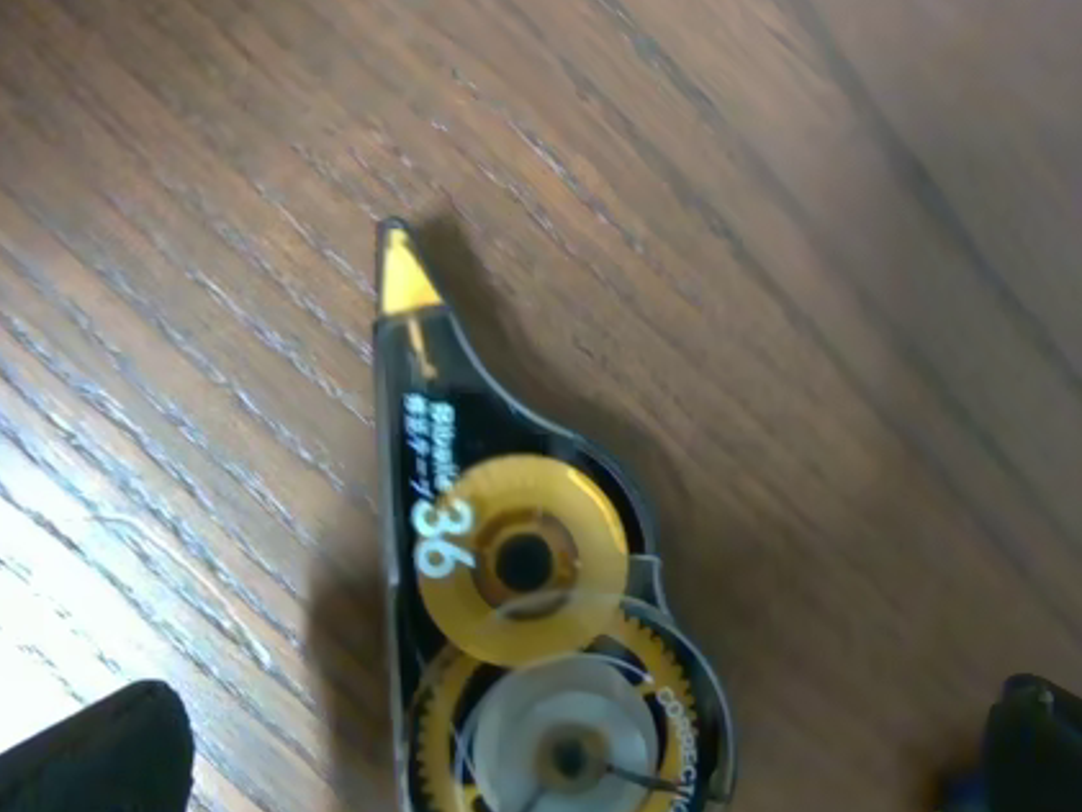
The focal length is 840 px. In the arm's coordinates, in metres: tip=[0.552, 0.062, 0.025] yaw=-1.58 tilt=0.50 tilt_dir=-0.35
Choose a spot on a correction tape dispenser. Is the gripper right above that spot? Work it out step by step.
Correction tape dispenser: pixel (520, 653)
Where the gripper would land: (547, 698)
Gap right in the image ~ -0.003 m
Gap up in the image ~ 0.007 m
Image right, in the arm's axes = (cos(yaw), sin(yaw)) = (cos(-1.58), sin(-1.58)) = (-0.009, -1.000)
Image up, in the arm's axes = (-sin(yaw), cos(yaw)) = (1.000, -0.009)
Move = gap right * image right + gap up * image up = -0.003 * (-0.009, -1.000) + 0.007 * (1.000, -0.009) = (0.007, 0.003) m
Target = tip + move = (0.552, 0.062) + (0.007, 0.003) = (0.559, 0.065) m
Distance to move = sqrt(0.007**2 + 0.003**2) = 0.008 m
Lined up (within 0.02 m)? 0.008 < 0.02, so yes
